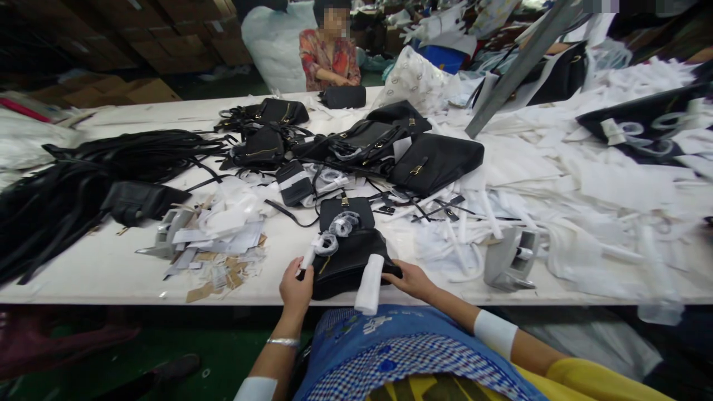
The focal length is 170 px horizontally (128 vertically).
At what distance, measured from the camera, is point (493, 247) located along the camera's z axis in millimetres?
538

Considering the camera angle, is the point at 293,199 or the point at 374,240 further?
the point at 293,199

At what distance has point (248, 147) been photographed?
2.774 ft

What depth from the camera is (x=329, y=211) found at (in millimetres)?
649

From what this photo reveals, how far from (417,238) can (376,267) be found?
29.8cm

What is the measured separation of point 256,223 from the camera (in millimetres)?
651

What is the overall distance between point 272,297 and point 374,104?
1.191 meters

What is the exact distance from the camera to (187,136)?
964 millimetres

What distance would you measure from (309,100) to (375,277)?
140.1cm

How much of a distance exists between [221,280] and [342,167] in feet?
2.145

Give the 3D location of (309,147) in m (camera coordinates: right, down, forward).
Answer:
(-0.185, -0.310, 0.753)

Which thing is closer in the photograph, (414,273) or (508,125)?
(414,273)

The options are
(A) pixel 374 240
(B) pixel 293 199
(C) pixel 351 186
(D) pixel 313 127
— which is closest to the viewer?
(A) pixel 374 240

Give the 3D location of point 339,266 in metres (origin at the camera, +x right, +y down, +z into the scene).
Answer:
(-0.031, 0.213, 0.426)

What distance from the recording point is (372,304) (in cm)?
27.1

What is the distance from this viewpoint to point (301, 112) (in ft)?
3.161

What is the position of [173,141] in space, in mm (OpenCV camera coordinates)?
(-904, -398, 876)

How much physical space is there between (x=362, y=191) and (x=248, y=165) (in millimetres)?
566

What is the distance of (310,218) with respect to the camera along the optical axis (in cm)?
64.6

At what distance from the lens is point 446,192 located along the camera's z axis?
2.054 ft

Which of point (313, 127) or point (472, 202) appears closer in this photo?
point (472, 202)

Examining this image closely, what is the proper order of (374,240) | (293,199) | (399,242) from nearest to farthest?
(374,240), (399,242), (293,199)

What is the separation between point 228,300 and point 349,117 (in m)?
1.162
